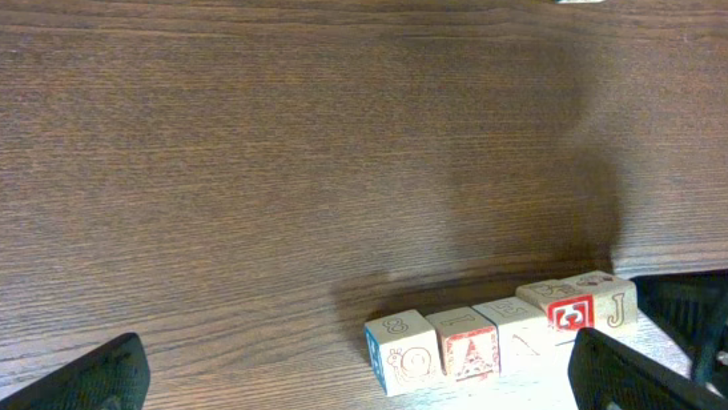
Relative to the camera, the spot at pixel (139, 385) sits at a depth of 3.6 inches.
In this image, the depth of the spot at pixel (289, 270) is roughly 9.0 inches.
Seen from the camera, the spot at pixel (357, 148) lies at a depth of 9.1 inches.
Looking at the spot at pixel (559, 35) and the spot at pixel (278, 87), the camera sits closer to the spot at pixel (278, 87).
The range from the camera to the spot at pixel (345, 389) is 9.7 inches.
